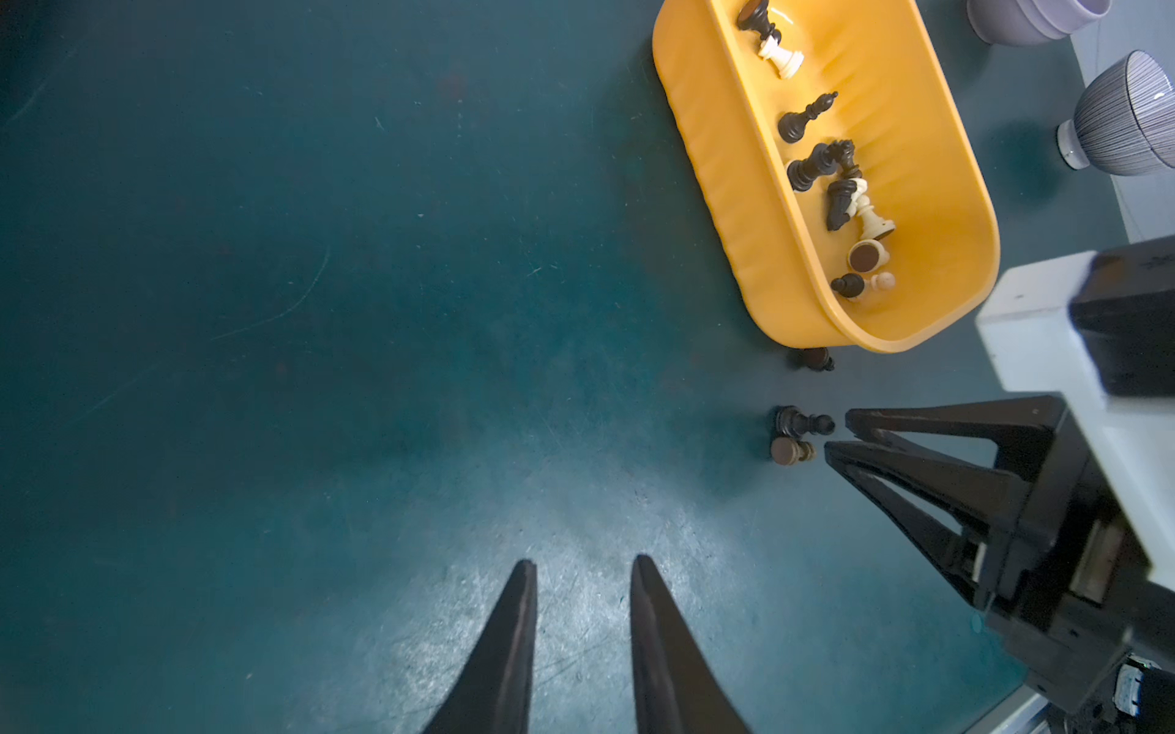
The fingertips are 0.105 m off the table.
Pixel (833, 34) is 0.023 m above the table.
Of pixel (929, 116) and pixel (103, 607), pixel (929, 116) is higher.
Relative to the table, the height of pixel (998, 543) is 0.103 m.
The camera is 0.200 m above the table.
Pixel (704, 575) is 0.000 m above the table.
